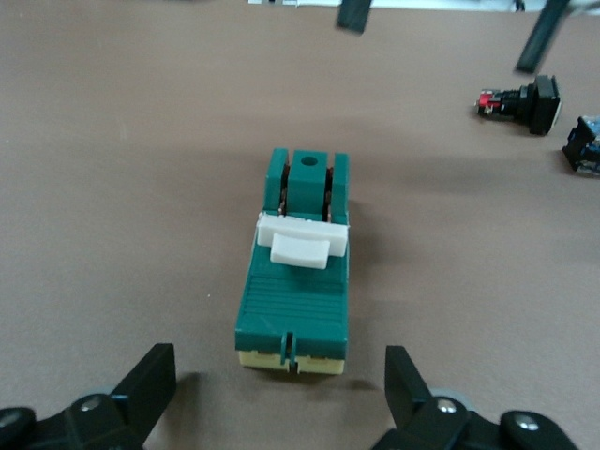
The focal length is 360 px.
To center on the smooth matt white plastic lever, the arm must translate right.
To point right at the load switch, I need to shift 0.7 centimeters to the right and 4.0 centimeters up.
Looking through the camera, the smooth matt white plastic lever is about 15.6 centimeters away.
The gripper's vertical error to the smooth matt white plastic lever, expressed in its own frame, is 5.8 centimeters up.
